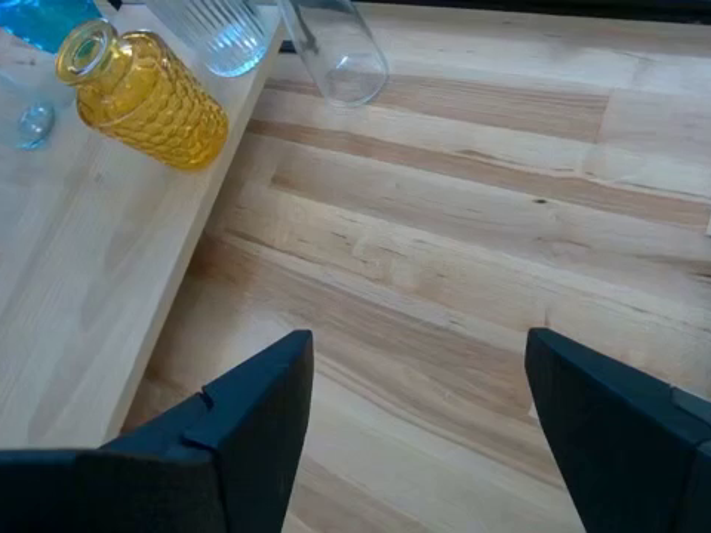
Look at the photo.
Do you think point x=668, y=289 or point x=467, y=178 is closer to the camera? Point x=668, y=289.
How far away from the viewer does point x=403, y=243 sit in cm? 34.0cm.
Estimate how far point x=668, y=289 lies from point x=91, y=73 in the physical scene. I need it in cm. 36.1cm.
From the camera's viewpoint, is point x=91, y=73 closer in than point x=221, y=372? (Y/N) Y.
How far apart are point x=317, y=159 and point x=221, y=372 in real space, point to point in cm? 18.2cm.
how far is point x=467, y=178 from point x=403, y=243 in real life
I need it in cm. 6.4cm.
Under 20cm from the camera, point x=313, y=302? (Y/N) N.
Tell me how far into the scene point x=317, y=159 sits, measured from the camera. I need it in cm. 38.9cm.
